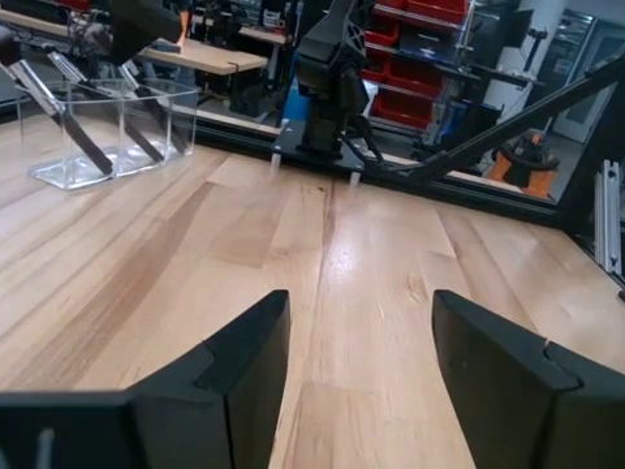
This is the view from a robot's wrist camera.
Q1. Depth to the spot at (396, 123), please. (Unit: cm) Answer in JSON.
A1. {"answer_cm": 368.6}

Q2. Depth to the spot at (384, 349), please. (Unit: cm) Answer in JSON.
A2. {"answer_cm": 28.2}

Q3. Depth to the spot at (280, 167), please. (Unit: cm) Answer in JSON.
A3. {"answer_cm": 56.4}

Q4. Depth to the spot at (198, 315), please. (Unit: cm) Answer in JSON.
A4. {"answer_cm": 27.3}

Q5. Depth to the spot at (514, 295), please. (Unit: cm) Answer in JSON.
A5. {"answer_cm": 39.0}

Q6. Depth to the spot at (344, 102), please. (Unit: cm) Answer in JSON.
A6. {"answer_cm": 54.1}

